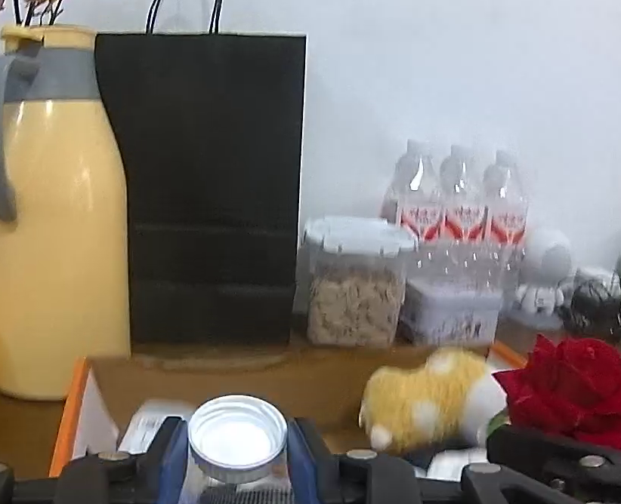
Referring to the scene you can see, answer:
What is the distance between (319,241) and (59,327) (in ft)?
0.878

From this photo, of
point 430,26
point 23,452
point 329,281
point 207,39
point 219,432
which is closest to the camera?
point 219,432

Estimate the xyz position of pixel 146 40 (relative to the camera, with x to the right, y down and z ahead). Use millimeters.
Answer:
(-160, -218, 528)

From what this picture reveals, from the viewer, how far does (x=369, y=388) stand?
1.232 ft

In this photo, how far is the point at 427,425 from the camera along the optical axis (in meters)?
0.354

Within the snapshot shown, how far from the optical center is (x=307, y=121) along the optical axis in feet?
2.206

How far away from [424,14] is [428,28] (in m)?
0.018

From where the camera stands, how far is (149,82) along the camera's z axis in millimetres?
537

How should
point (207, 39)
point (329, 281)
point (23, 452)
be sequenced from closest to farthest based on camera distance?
point (23, 452) < point (207, 39) < point (329, 281)

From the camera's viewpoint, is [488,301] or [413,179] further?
[413,179]

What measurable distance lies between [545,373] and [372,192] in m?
0.535

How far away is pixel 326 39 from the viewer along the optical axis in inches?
25.69

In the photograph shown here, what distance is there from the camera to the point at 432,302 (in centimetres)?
61.0

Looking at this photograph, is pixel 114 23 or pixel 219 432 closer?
pixel 219 432

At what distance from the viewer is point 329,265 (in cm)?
58.7

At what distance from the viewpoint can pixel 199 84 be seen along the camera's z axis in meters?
0.542

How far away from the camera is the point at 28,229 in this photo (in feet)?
1.297

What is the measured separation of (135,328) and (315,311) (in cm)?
19.2

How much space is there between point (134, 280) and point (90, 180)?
169 mm

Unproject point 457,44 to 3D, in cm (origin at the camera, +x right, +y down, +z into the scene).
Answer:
(19.5, -26.9, 68.2)

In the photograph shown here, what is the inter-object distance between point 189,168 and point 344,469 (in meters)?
0.486

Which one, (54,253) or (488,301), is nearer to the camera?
(54,253)

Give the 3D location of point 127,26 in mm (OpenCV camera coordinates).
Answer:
(-207, -270, 602)
